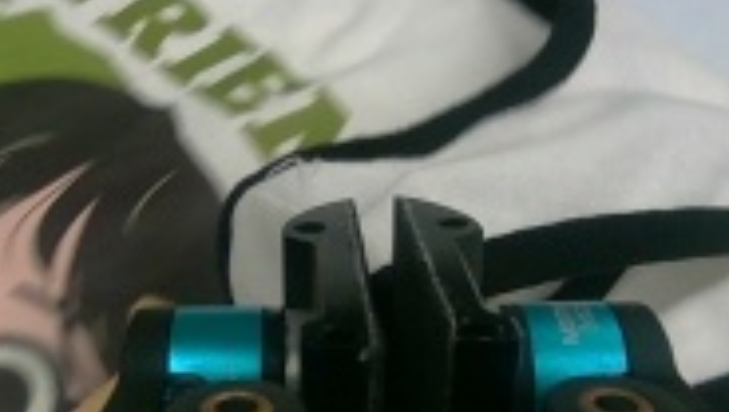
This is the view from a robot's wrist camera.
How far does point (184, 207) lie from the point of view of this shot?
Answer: 17.9 cm from the camera.
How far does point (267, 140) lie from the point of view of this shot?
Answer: 19.6 cm from the camera.
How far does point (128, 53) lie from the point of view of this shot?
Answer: 21.3 cm from the camera.
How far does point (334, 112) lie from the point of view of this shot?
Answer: 20.4 cm from the camera.
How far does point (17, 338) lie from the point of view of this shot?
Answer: 15.4 cm from the camera.
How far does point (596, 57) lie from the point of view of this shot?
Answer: 23.2 cm from the camera.
